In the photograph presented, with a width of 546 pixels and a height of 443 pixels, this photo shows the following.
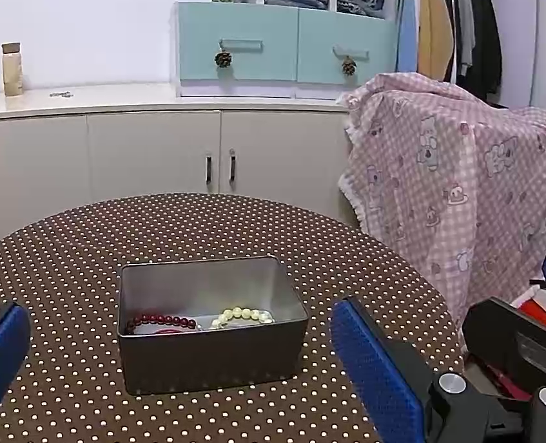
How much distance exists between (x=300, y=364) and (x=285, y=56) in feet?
3.39

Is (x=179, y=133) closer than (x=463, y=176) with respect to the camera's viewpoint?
No

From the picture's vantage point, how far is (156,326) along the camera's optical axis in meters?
0.35

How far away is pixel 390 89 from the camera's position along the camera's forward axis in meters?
1.16

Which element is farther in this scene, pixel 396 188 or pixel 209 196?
pixel 396 188

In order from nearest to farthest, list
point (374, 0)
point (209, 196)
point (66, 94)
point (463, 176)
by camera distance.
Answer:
point (209, 196), point (463, 176), point (66, 94), point (374, 0)

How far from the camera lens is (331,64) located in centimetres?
120.1

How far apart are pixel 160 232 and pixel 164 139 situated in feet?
2.01

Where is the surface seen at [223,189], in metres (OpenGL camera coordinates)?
(-0.147, 0.095, -1.176)

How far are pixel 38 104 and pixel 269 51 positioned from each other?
0.72 metres

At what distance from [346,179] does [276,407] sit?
103.0cm

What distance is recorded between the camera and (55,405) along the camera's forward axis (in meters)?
0.25

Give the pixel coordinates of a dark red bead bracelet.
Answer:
(163, 320)

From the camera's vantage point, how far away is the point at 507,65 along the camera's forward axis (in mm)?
1267

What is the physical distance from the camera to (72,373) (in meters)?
0.28

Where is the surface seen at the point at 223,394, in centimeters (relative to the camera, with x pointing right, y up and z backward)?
(-3.4, -13.8, -29.4)

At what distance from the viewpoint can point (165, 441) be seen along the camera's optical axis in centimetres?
24.5

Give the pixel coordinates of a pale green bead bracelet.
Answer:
[242, 314]

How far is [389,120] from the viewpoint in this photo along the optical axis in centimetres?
111.4

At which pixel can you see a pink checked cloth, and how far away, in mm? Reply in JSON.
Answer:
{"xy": [474, 196], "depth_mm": 833}

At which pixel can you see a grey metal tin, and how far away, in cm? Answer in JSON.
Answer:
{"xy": [211, 356], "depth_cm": 27.6}
